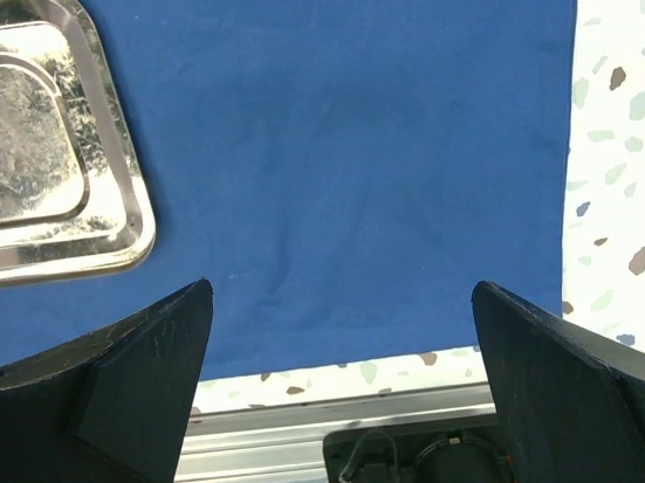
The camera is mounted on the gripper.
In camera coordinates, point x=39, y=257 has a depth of 0.297 m.
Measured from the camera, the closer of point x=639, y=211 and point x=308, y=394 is point x=639, y=211.
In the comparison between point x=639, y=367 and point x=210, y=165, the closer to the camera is point x=639, y=367.
